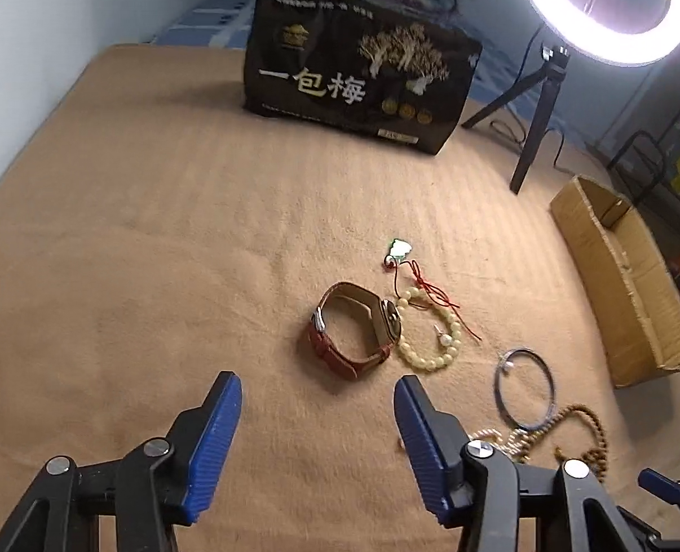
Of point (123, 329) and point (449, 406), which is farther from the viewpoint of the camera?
point (449, 406)

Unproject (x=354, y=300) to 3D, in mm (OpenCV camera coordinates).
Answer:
(11, 17, 245)

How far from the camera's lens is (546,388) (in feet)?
0.810

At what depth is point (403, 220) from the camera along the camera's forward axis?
0.995ft

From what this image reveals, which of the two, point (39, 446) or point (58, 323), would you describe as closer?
point (39, 446)

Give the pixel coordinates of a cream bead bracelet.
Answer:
(425,332)

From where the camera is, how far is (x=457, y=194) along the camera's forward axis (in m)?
0.348

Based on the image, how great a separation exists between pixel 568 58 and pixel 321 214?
367 millimetres

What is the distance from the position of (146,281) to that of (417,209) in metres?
0.239

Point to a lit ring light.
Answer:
(600, 0)

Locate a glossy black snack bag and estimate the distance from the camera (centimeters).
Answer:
(358, 84), 32.2 centimeters

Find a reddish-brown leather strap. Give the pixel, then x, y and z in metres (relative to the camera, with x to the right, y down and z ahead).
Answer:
[352,332], at (0.009, 0.038, 0.233)

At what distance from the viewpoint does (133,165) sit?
0.864 feet

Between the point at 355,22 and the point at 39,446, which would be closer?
the point at 39,446

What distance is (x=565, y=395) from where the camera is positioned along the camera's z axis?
24.8cm

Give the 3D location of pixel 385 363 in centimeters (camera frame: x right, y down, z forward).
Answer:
(3.1, 5.8, 22.6)

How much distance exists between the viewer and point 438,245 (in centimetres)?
29.8

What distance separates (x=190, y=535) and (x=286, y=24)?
1.366ft

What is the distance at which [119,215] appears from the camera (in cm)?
23.3

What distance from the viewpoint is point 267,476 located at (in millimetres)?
170

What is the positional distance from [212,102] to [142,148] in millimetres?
107
